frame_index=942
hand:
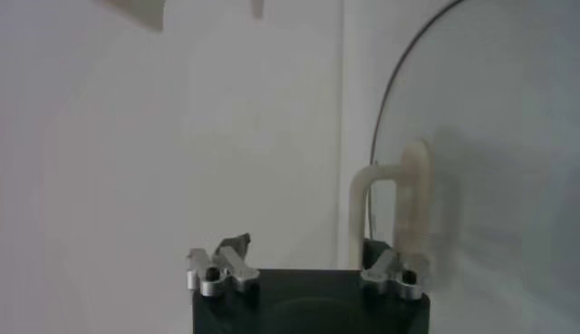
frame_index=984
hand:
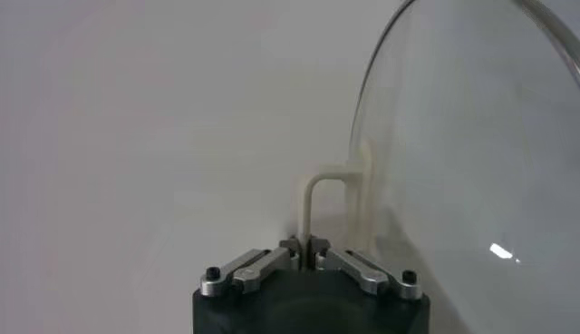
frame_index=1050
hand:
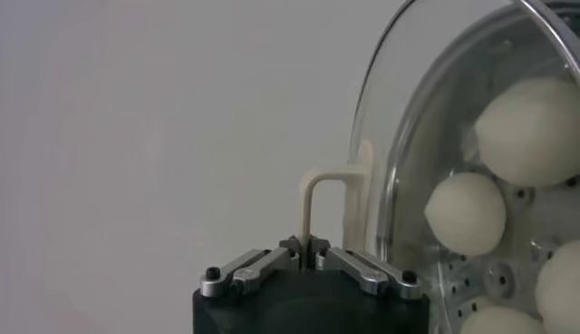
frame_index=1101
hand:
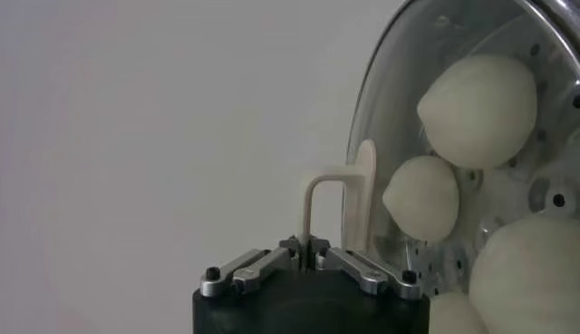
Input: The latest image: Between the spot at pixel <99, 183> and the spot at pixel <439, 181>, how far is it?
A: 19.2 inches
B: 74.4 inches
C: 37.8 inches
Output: A
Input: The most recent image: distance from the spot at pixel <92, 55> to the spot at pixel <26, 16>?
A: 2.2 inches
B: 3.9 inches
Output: B
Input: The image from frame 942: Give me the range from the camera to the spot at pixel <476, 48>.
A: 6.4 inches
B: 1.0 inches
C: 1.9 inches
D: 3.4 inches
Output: A
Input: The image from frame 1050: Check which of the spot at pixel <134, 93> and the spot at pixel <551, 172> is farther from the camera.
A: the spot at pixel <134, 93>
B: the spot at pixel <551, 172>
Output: A
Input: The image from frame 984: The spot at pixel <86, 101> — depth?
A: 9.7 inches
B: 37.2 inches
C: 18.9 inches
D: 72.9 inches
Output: C
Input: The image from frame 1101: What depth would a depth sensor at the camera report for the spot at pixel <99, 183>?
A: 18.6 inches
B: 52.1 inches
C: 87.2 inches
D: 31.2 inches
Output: A
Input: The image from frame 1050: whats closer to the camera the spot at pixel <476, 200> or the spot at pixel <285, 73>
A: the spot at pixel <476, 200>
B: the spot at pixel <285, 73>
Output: A
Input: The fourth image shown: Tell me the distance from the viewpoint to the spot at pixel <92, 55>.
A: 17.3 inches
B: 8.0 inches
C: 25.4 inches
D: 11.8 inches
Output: A
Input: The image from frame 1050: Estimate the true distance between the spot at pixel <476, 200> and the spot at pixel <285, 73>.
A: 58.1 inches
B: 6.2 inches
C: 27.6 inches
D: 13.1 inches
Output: D
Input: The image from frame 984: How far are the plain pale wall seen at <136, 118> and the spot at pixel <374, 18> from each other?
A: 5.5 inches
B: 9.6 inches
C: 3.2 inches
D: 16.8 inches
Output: D
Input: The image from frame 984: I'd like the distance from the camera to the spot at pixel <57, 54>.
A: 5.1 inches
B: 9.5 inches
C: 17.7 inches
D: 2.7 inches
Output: C
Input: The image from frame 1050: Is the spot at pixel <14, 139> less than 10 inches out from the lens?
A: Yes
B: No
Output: B
